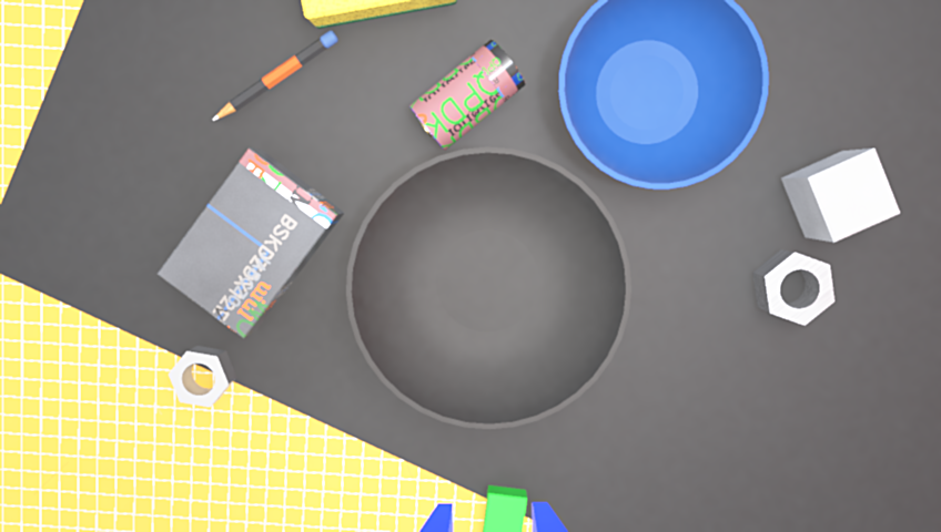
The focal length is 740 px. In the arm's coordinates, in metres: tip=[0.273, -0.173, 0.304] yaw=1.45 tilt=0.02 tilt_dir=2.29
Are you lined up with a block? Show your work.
Block: pixel (504, 510)
Going straight down, the gripper lands at: (481, 302)
Gap right in the image ≈ 0.013 m
Gap up in the image ≈ -0.130 m
Image right, in the arm's axes = (cos(yaw), sin(yaw)) = (cos(1.45), sin(1.45)) = (0.121, 0.993)
Image up, in the arm's axes = (-sin(yaw), cos(yaw)) = (-0.993, 0.121)
Move = gap right · image right + gap up · image up = 0.013 · (0.121, 0.993) + (-0.130) · (-0.993, 0.121) = (0.131, -0.003) m
Target = tip + move = (0.273, -0.173) + (0.131, -0.003) = (0.404, -0.176) m
Length of the move = √(0.131² + (-0.003)²) = 0.131 m
Lined up (within 0.02 m)? 0.131 ≥ 0.02, so no
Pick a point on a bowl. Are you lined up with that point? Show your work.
Bowl: pixel (488, 287)
Going straight down, the gripper lands at: (481, 302)
Gap right in the image ≈ 0.005 m
Gap up in the image ≈ 0.009 m
Image right, in the arm's axes = (cos(yaw), sin(yaw)) = (cos(1.45), sin(1.45)) = (0.121, 0.993)
Image up, in the arm's axes = (-sin(yaw), cos(yaw)) = (-0.993, 0.121)
Move = gap right · image right + gap up · image up = 0.005 · (0.121, 0.993) + 0.009 · (-0.993, 0.121) = (-0.008, 0.006) m
Target = tip + move = (0.273, -0.173) + (-0.008, 0.006) = (0.265, -0.167) m
Length of the move = √((-0.008)² + 0.006²) = 0.010 m
Lined up (within 0.02 m)? 0.010 < 0.02, so yes
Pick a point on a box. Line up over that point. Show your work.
Box: pixel (250, 242)
Going straight down, the gripper lands at: (481, 302)
Gap right in the image ≈ -0.134 m
Gap up in the image ≈ 0.041 m
Image right, in the arm's axes = (cos(yaw), sin(yaw)) = (cos(1.45), sin(1.45)) = (0.121, 0.993)
Image up, in the arm's axes = (-sin(yaw), cos(yaw)) = (-0.993, 0.121)
Move = gap right · image right + gap up · image up = -0.134 · (0.121, 0.993) + 0.041 · (-0.993, 0.121) = (-0.057, -0.128) m
Target = tip + move = (0.273, -0.173) + (-0.057, -0.128) = (0.216, -0.301) m
Length of the move = √((-0.057)² + (-0.128)²) = 0.140 m
Lined up already (within 0.02 m)? 0.140 ≥ 0.02, so no
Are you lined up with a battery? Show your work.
Battery: pixel (468, 94)
Going straight down, the gripper lands at: (481, 302)
Gap right in the image ≈ -0.005 m
Gap up in the image ≈ 0.123 m
Image right, in the arm's axes = (cos(yaw), sin(yaw)) = (cos(1.45), sin(1.45)) = (0.121, 0.993)
Image up, in the arm's axes = (-sin(yaw), cos(yaw)) = (-0.993, 0.121)
Move = gap right · image right + gap up · image up = -0.005 · (0.121, 0.993) + 0.123 · (-0.993, 0.121) = (-0.123, 0.010) m
Target = tip + move = (0.273, -0.173) + (-0.123, 0.010) = (0.150, -0.163) m
Length of the move = √((-0.123)² + 0.010²) = 0.123 m
Lined up (within 0.02 m)? 0.123 ≥ 0.02, so no
